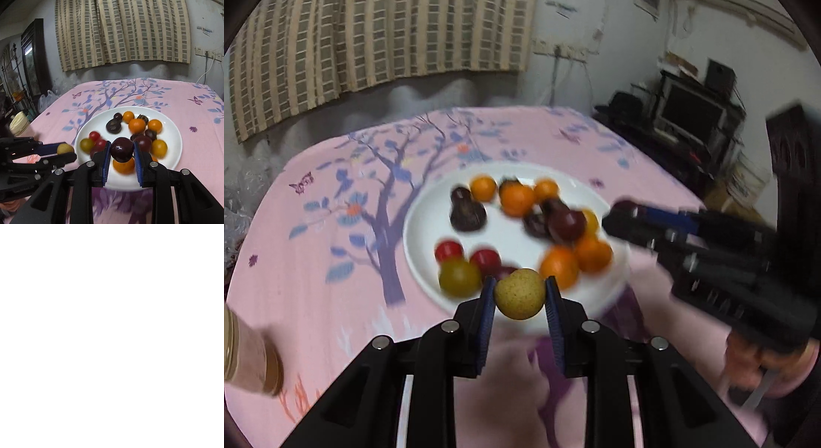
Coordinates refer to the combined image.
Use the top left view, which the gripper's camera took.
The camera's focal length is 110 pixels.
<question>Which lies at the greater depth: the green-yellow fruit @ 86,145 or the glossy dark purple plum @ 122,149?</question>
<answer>It would be the green-yellow fruit.</answer>
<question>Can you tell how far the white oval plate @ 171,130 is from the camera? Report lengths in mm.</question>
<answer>It's about 236 mm away.</answer>
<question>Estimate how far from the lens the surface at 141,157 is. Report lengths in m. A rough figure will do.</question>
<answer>0.09 m or so.</answer>
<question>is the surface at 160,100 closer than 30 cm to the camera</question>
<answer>No</answer>
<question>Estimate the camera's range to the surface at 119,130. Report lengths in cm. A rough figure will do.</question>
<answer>That's 29 cm.</answer>
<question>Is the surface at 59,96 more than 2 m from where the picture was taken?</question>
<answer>No</answer>
